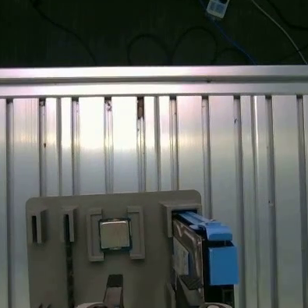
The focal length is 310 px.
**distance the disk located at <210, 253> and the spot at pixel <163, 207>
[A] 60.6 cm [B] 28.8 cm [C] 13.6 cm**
[C]

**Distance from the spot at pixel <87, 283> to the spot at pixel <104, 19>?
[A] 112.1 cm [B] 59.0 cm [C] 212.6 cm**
[A]

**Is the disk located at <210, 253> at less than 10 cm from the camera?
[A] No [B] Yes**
[A]

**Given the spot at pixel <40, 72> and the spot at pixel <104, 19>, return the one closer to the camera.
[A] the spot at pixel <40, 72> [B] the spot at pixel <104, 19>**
[A]

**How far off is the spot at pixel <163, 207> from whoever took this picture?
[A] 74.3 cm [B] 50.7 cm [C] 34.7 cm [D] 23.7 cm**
[C]

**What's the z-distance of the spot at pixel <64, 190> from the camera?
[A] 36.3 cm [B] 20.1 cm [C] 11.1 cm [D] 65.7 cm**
[A]

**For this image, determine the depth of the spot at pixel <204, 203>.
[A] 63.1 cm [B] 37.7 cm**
[B]

